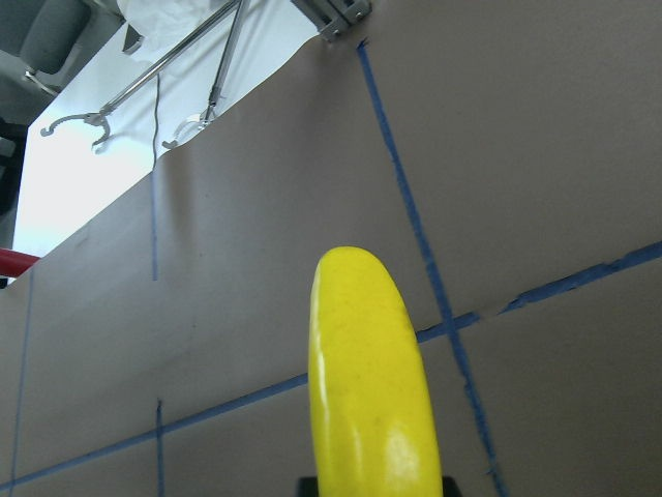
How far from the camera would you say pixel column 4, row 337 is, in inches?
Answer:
37.5 inches.
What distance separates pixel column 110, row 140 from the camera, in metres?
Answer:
1.125 metres.
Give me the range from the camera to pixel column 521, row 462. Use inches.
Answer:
13.4 inches.
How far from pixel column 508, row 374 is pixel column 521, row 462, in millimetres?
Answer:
61 millimetres.
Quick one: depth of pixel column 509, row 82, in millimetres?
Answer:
426 millimetres.
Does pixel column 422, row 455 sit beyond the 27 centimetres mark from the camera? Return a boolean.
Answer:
False
